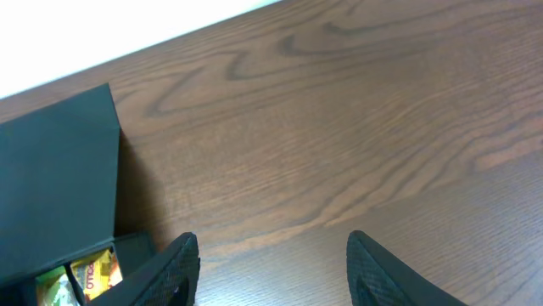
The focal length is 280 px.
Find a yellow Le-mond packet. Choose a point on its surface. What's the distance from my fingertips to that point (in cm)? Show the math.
Where the fingertips would meet: at (268, 253), depth ~ 9.5 cm
Yellow Le-mond packet: at (91, 268), depth ~ 35.6 cm
Ahead = object depth - fingertip depth = 35.6 - 9.5 = 26.1 cm
Right of the fingertips ~ -23.2 cm
Down from the fingertips ~ 11.7 cm
Straight-line distance = sqrt(ahead**2 + right**2 + down**2) = sqrt(26.1**2 + (-23.2)**2 + 11.7**2) = 36.8 cm
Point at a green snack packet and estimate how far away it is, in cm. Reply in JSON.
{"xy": [55, 291], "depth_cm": 35.4}
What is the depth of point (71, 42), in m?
0.420
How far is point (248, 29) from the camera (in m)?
0.437
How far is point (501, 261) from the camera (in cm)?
36.1
